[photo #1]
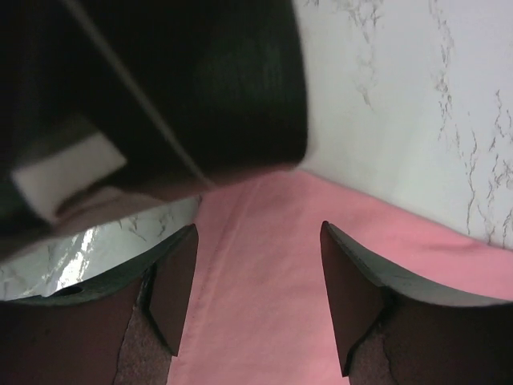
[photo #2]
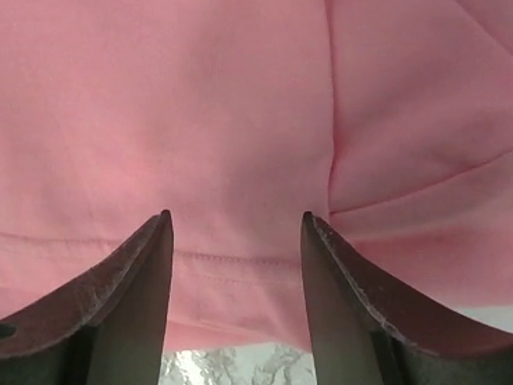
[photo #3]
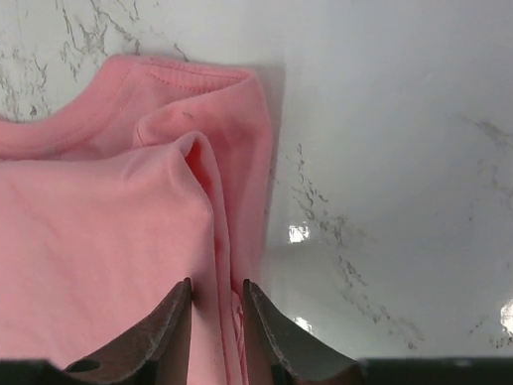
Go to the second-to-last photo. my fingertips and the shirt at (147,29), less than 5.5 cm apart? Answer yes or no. No
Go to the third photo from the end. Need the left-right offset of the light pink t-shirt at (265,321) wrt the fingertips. Right 0.4 cm
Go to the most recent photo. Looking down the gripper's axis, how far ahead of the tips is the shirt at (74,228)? 4.4 cm
